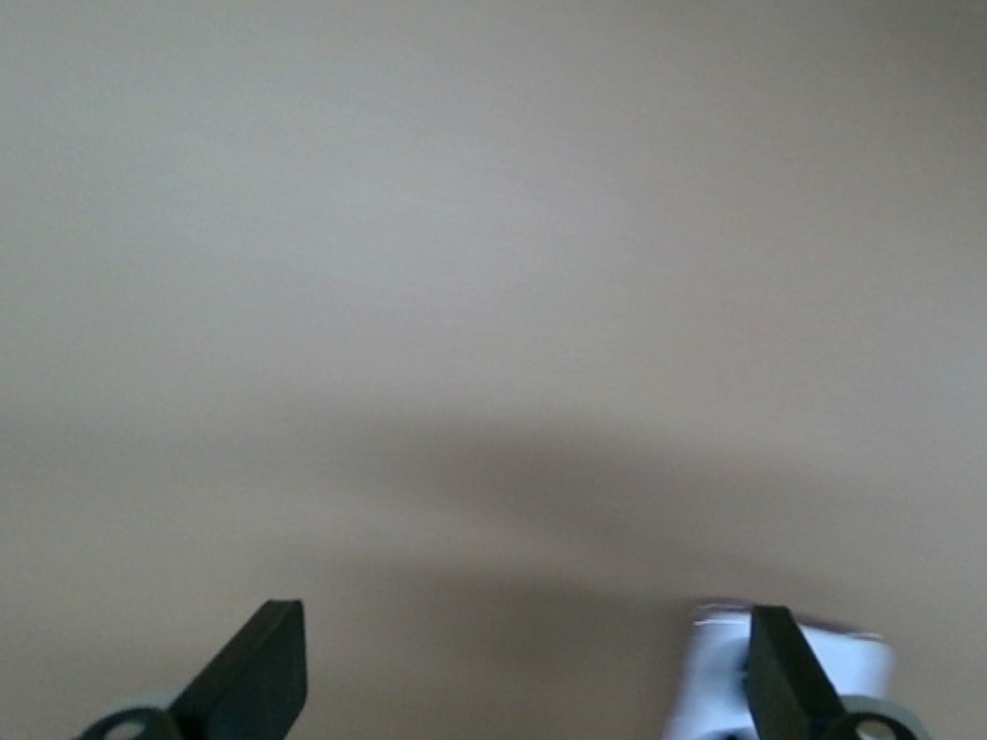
- What's the planar correction from the current tool axis to the phone at (723, 723)? In cm, please. Leave out the unit. Count right and up as positive.
= (+7.4, -12.0)
- how far in front of the tool tip is the phone at (723, 723), along the approach
In cm, please. Leave out the unit.
= 15.1
